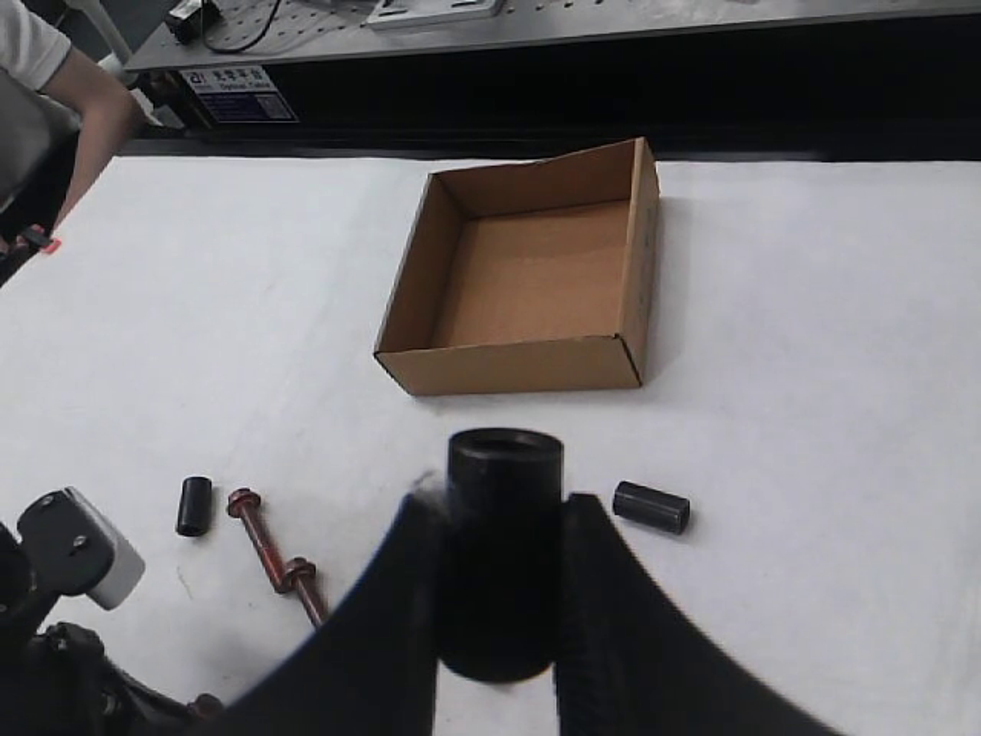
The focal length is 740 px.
**Question:** Measured side to side, is the open cardboard box larger than 34 cm?
**Answer:** no

**Question:** What distance separates the black sleeve from the camera?
**Answer:** 10 cm

**Question:** So how far is the open cardboard box @ x=529, y=361 from the black sleeve @ x=505, y=554?
**Answer:** 30 cm

**Question:** camera to the open cardboard box distance pls
**Answer:** 40 cm

